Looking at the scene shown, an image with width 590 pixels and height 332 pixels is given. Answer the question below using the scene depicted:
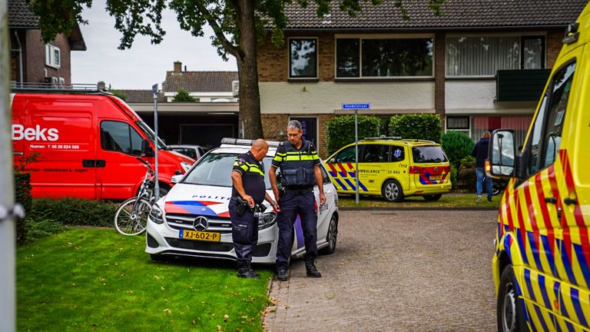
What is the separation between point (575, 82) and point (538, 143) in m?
0.73

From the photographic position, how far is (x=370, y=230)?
15219mm

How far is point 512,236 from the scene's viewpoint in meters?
5.22

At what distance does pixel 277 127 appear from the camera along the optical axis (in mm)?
29922

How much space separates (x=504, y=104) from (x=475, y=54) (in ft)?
7.54

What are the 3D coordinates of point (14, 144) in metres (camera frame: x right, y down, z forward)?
(-6.11, -0.46, 16.58)

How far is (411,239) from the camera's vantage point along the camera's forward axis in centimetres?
1367

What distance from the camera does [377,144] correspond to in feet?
73.1

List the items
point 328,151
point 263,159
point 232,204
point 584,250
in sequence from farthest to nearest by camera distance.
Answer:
point 328,151, point 263,159, point 232,204, point 584,250

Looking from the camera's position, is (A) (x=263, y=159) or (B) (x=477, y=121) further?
(B) (x=477, y=121)

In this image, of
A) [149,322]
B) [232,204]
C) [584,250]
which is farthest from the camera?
[232,204]

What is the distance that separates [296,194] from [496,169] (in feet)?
15.5

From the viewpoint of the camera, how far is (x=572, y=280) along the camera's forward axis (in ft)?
13.0

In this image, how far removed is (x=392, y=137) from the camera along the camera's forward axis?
22562 mm

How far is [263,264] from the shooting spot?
1050cm

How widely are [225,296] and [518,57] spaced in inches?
981

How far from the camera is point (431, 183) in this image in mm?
21484

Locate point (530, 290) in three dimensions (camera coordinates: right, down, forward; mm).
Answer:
(1440, 759, 4664)

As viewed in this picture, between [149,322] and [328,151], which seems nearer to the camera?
[149,322]

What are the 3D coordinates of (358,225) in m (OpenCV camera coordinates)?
(1.34, 1.26, 16.16)

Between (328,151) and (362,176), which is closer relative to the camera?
(362,176)

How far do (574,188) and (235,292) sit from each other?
16.8ft

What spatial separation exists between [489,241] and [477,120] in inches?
701
